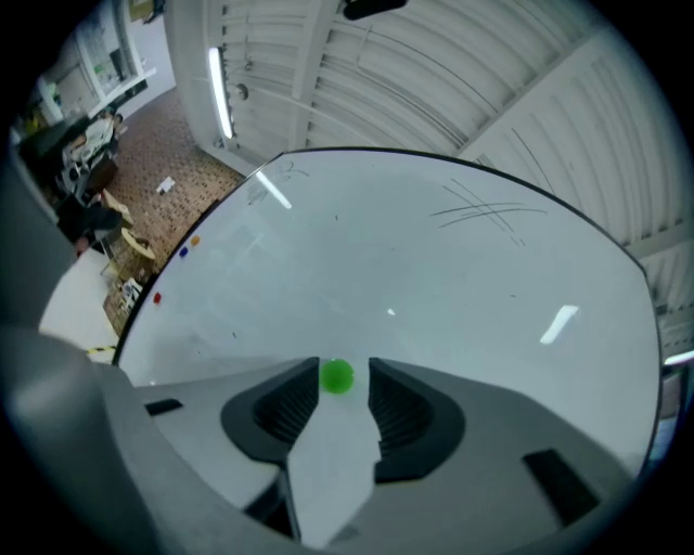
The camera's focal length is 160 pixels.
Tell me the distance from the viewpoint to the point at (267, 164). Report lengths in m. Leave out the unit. 0.452
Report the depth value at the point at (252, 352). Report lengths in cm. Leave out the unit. 15.4
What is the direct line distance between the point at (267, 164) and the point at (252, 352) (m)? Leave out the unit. 0.566
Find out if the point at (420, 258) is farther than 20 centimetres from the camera No.
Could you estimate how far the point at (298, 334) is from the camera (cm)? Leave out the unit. 15.5
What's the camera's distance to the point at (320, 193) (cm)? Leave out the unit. 27.4
